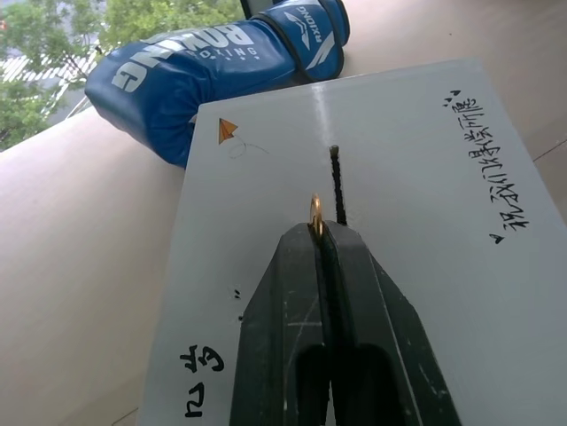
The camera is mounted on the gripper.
does the gold coin at pixel (314,214) sit further than 9 cm away from the lens
Reply YES or NO.
YES

Could you check which is nearer to the camera, pixel (276,23) or pixel (175,358)?
pixel (175,358)

pixel (324,225) vs pixel (415,134), which is further away
pixel (415,134)

I want to know how far pixel (175,358) is from the gold coin at pixel (314,214). Use cm. No need to be exact.
about 6 cm

Range to pixel (134,57)? Use cm. No need to be exact.
about 28 cm

How much further away from here is pixel (219,201) than pixel (559,348)? Use cm. No need to be exact.
about 5 cm

